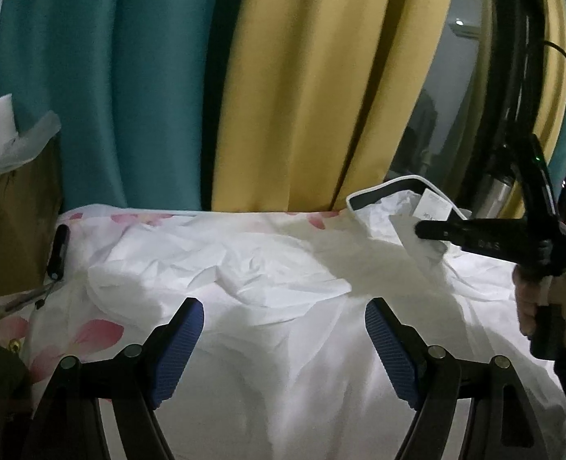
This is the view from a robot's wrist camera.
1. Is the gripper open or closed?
The gripper is open.
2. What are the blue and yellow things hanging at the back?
Curtains.
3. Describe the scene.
A white sheet with pink patches covers a flat surface, with crumpled white fabric lying on it. Blue and yellow curtains hang behind it beside a dark window. Two black gripper fingers reach in from the bottom, and another black robotic device is at the right.
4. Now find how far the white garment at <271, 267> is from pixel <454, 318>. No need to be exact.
27 cm
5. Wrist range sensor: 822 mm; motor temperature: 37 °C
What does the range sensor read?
822 mm
